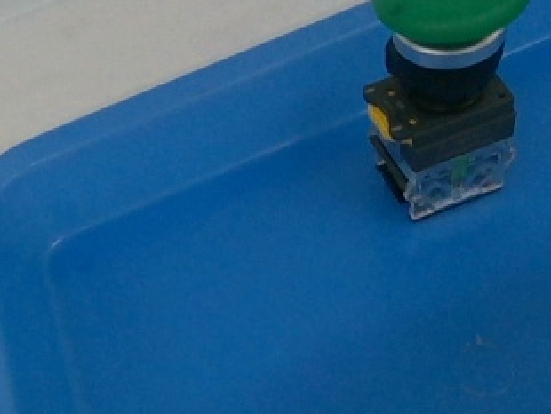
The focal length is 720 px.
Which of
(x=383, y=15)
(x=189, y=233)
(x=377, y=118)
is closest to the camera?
(x=383, y=15)

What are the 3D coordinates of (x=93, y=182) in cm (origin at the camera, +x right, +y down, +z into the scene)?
(-6.5, -0.9, 25.2)

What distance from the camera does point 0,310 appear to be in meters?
0.207

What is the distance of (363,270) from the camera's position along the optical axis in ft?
0.763

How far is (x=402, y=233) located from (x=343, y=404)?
0.064 meters

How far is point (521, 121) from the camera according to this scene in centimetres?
26.5

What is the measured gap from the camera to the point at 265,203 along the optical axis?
0.255 meters

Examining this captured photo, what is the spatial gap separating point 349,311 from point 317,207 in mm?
44

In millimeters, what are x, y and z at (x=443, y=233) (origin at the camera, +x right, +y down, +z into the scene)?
(54, 9, 238)

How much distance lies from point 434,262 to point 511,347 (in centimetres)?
3.6

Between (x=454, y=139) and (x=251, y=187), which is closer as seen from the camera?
(x=454, y=139)

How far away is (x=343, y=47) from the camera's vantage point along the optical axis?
0.263 metres

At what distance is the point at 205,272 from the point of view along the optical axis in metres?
0.240

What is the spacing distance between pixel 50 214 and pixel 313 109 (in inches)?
4.06

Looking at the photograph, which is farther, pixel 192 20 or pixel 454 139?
pixel 192 20

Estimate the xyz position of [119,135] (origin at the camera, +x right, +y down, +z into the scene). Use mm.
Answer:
(-55, -25, 249)

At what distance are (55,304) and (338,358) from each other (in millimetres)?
98

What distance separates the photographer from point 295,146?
269 millimetres

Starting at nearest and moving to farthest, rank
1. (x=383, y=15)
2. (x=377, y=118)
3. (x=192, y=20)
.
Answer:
1. (x=383, y=15)
2. (x=377, y=118)
3. (x=192, y=20)

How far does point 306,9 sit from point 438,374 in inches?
7.45

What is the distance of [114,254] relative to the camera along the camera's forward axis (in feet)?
0.822

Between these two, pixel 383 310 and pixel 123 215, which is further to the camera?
pixel 123 215

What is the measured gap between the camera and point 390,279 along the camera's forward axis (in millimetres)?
229
